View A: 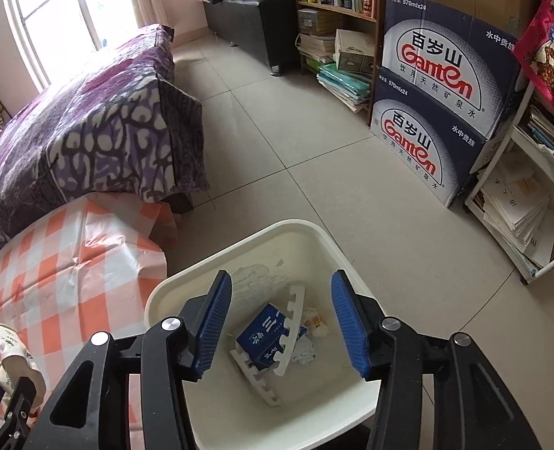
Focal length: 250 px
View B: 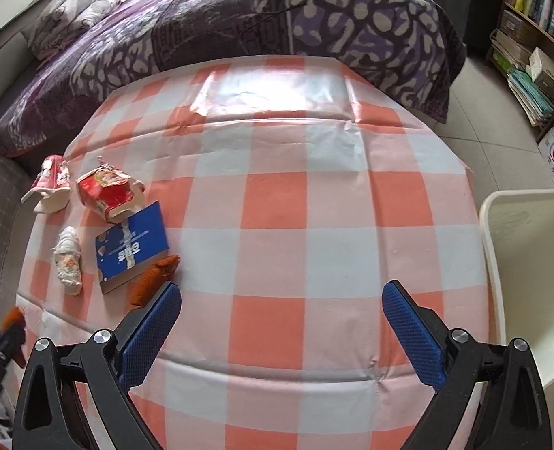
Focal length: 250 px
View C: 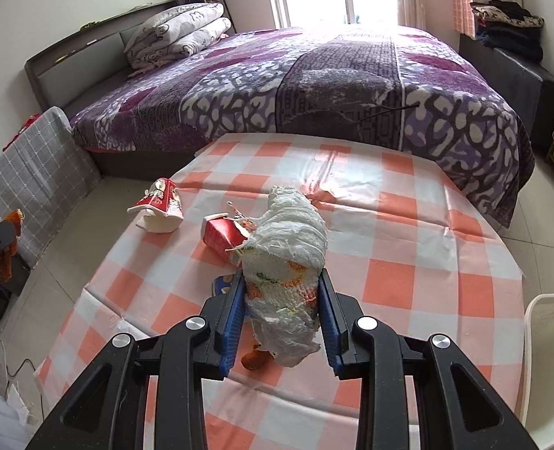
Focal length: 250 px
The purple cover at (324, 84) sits 0.441m from the camera.
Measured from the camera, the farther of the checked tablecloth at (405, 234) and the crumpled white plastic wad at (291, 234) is the checked tablecloth.
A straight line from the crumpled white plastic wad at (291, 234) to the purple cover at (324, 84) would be 0.444m long.
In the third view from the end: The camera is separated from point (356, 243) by 0.548m.
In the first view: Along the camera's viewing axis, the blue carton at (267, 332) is 0.403m out.
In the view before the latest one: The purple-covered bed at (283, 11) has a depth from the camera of 0.296m.
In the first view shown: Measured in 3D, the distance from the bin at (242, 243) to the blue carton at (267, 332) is 0.210m.
